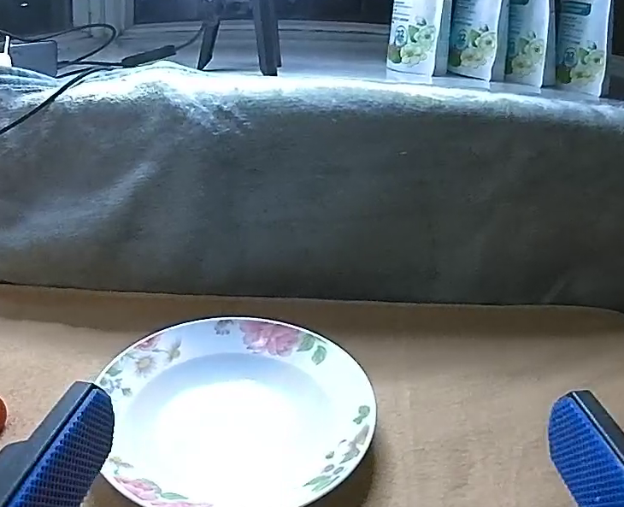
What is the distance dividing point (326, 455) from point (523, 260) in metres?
0.234

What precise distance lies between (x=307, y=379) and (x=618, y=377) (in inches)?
9.63

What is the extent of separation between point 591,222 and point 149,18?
1.067m

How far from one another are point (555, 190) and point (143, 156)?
31.9cm

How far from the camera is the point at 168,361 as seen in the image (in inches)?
14.14

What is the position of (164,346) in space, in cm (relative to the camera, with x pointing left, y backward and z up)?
(10.6, -36.4, -6.7)

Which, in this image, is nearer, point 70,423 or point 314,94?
point 70,423

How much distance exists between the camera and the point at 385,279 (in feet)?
1.393

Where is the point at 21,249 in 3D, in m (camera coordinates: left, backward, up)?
(0.249, -0.404, 0.002)

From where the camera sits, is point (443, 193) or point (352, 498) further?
point (443, 193)

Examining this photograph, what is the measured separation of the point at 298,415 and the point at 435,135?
0.219 meters

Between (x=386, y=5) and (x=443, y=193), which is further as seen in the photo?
(x=386, y=5)

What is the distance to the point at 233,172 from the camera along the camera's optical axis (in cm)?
38.1

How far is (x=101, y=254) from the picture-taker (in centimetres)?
40.6

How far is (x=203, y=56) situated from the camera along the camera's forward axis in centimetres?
49.7

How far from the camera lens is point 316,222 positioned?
40.1cm

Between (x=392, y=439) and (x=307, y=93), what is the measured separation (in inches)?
9.73

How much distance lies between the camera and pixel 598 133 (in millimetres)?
360

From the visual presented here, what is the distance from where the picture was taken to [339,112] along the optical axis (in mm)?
369

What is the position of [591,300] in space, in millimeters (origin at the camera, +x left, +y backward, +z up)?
(-250, -427, -43)

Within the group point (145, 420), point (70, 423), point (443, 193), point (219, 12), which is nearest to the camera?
point (70, 423)

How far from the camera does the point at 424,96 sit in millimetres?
371

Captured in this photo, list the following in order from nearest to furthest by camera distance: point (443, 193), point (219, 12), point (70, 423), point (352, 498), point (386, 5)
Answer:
point (70, 423) < point (352, 498) < point (443, 193) < point (219, 12) < point (386, 5)
